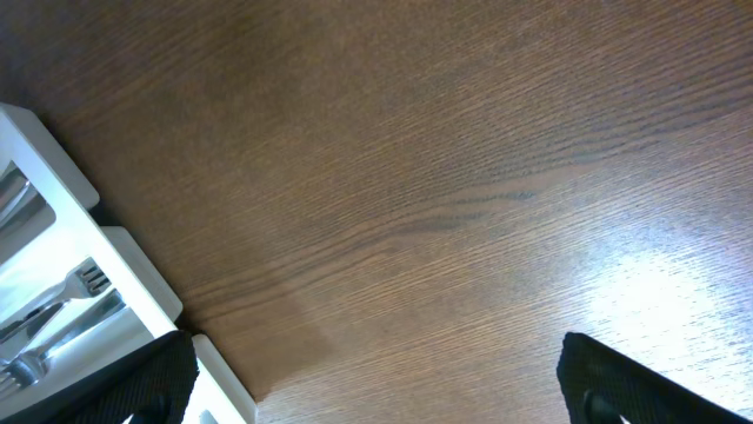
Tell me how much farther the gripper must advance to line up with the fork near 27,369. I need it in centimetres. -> Roughly 16.8 centimeters ahead of the tips.
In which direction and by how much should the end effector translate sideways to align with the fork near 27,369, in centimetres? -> About 30.1 centimeters left, I think.
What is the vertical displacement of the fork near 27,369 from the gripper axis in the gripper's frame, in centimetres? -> The fork near 27,369 is 19.1 centimeters down.
